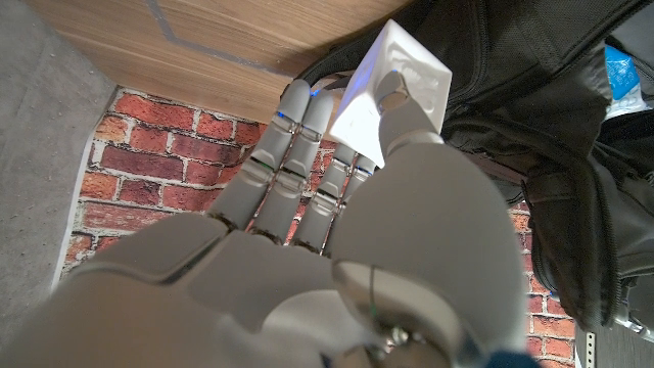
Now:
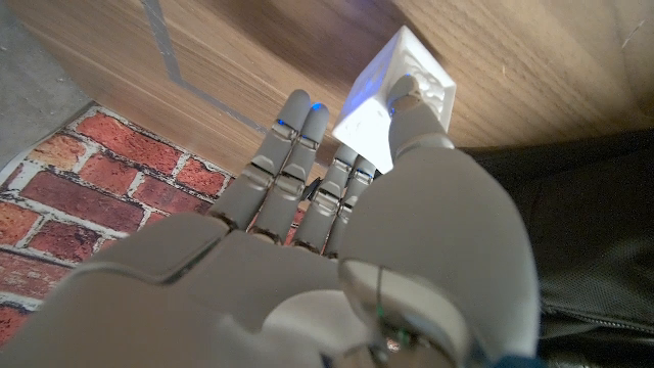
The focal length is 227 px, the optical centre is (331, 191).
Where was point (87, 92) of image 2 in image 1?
[111, 77]
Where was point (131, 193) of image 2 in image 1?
[169, 150]
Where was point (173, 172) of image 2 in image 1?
[192, 127]
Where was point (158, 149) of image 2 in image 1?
[176, 111]
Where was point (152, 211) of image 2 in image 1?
[188, 160]
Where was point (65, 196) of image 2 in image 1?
[128, 162]
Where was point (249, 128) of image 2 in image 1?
[234, 63]
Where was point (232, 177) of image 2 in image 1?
[238, 120]
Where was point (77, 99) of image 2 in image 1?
[106, 86]
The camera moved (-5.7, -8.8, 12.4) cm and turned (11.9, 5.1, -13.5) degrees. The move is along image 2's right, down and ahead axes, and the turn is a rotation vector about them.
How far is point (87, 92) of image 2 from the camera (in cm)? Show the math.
In image 1: (111, 77)
Lens distortion: small, but non-square pixels can throw off triangulation
Depth by eye ≈ 42.7 cm
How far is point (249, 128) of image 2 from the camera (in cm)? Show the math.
In image 1: (234, 63)
Lens distortion: small, but non-square pixels can throw off triangulation
Depth by eye ≈ 32.9 cm
